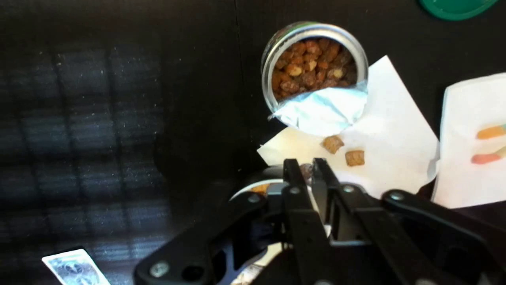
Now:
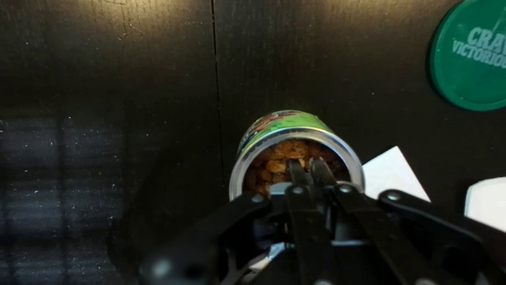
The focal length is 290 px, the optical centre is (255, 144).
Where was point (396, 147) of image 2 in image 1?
[385, 56]
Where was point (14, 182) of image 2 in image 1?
[74, 107]
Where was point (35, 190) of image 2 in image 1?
[92, 113]
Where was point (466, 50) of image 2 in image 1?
out of view
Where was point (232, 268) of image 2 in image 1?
on the gripper
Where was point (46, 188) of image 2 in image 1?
[101, 111]
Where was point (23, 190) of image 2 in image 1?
[82, 114]
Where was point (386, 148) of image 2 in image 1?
[377, 59]
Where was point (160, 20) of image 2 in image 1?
out of view
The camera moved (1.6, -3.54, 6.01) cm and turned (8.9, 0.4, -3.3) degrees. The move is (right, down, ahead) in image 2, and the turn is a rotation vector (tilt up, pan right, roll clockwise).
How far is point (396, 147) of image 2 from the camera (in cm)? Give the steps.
Match in image 1: (385, 56)
Lens distortion: small
Corrected for the turn = (385, 56) rotated by (-8.9, -0.4, 3.3) degrees = (382, 111)
Parallax in y = 111 - 147 = -36 px
Pixels from centre = 111 - 144 = -33 px
Depth = (focal length * move down - pixels from centre * move ahead) / parallax = (290 * (-3.54) - (-33) * 6.01) / (-36) = (-1026.6 - (-198.33)) / (-36) = -828.27 / (-36) = 23.0 cm
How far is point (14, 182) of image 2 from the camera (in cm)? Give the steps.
Match in image 1: (74, 107)
Lens distortion: small
Corrected for the turn = (74, 107) rotated by (-8.9, -0.4, 3.3) degrees = (74, 142)
Parallax in x = 74 - 14 = 60 px
Pixels from centre = 74 - 255 = -181 px
Depth = (focal length * move right - pixels from centre * move ahead) / parallax = (290 * 1.6 - (-181) * 6.01) / 60 = (464 - (-1087.81)) / 60 = 1551.81 / 60 = 25.9 cm
